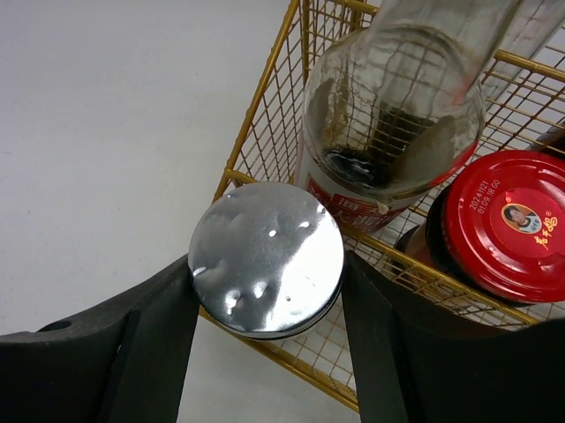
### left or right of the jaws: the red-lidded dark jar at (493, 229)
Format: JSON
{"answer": "right"}

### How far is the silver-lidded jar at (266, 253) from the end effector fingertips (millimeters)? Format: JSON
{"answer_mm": 32}

